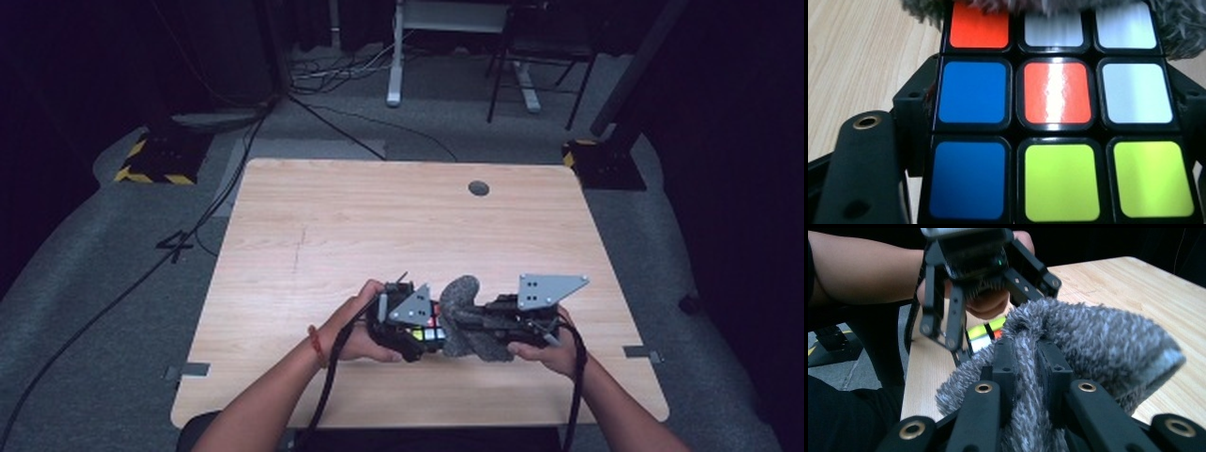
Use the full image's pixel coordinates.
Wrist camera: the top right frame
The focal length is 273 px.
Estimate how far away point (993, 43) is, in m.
0.079
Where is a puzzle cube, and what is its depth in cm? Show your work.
Location: (1057, 118)
Edges: (933, 113), (1175, 113)
Size in the image = 1175 - 933 = 242 px
Actual size ~ 6.4 cm
Distance = focal length * actual size / size in the image = 273 * 6.4 / 242 = 7.2 cm
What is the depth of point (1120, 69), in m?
0.076
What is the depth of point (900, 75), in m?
0.224
